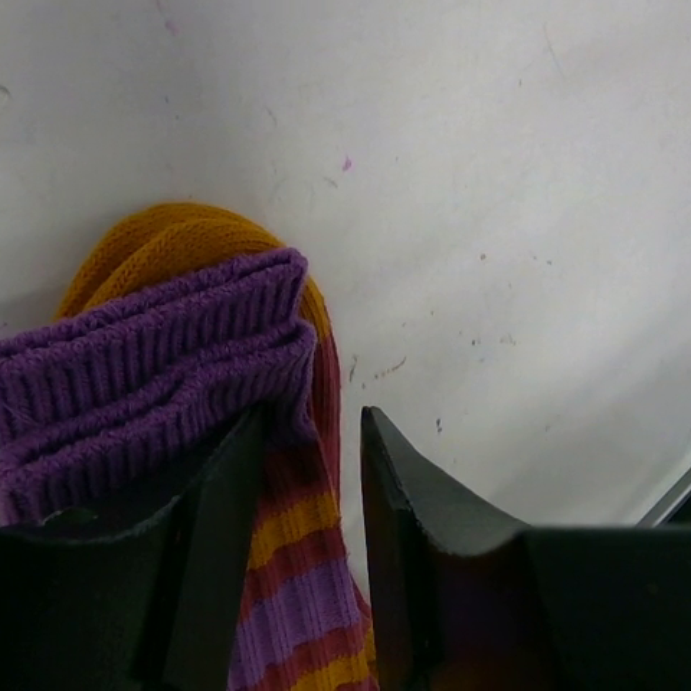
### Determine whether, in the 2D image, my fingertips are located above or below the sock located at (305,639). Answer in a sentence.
The fingertips appear above the sock located at (305,639) in the 2D image.

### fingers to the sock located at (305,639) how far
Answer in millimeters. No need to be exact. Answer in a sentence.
It's 72 millimetres.

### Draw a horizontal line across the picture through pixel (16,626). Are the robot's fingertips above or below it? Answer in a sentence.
In the picture, the robot's fingertips are above pixel (16,626).

